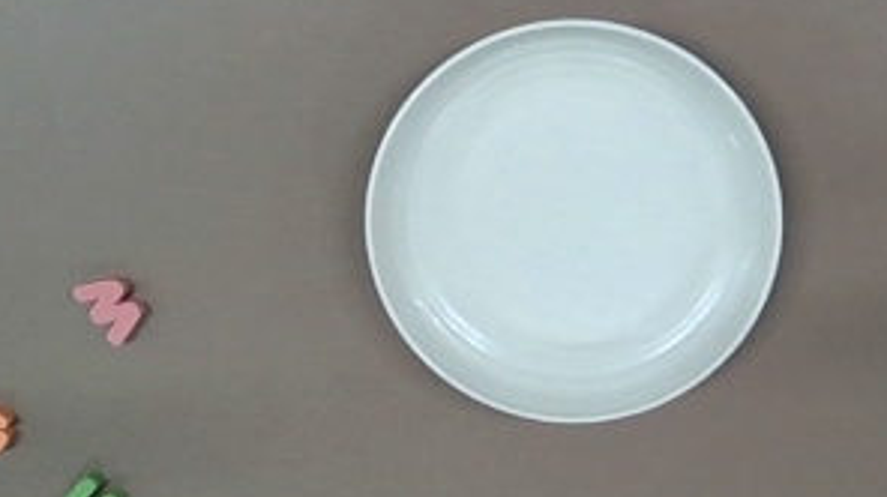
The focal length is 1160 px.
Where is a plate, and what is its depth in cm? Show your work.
Location: (573, 205)
Opposite edges: (367, 221), (780, 221)
Span in the image = 780 − 367 = 413 px
Real span ≈ 19.8 cm
Distance = focal length × real span ÷ span in the image = 1160 × 19.8 ÷ 413 = 55.6 cm
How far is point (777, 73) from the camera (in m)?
0.56
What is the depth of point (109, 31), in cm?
55.7
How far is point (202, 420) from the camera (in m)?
0.60
